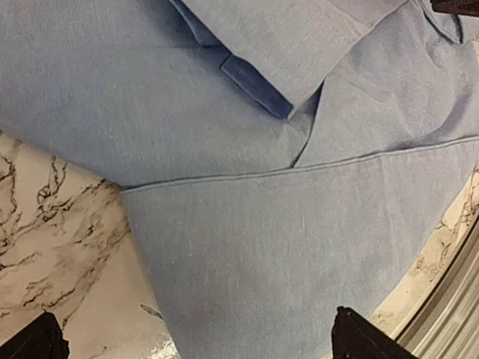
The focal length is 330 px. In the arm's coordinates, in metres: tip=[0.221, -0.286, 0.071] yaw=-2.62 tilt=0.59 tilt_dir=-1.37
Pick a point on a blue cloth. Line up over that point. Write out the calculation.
Blue cloth: at (290, 185)
Where the gripper would land: (177, 299)
Gap right in the image ≈ 0.057 m
Gap up in the image ≈ 0.049 m
Image right, in the arm's axes = (cos(yaw), sin(yaw)) = (cos(-2.62), sin(-2.62)) = (-0.867, -0.498)
Image up, in the arm's axes = (-sin(yaw), cos(yaw)) = (0.498, -0.867)
Move = gap right × image right + gap up × image up = 0.057 × (-0.867, -0.498) + 0.049 × (0.498, -0.867) = (-0.025, -0.071) m
Target = tip + move = (0.221, -0.286) + (-0.025, -0.071) = (0.196, -0.357) m
Length of the move = √((-0.025)² + (-0.071)²) = 0.075 m
Lined up to begin with (within 0.02 m)? 0.075 ≥ 0.02, so no
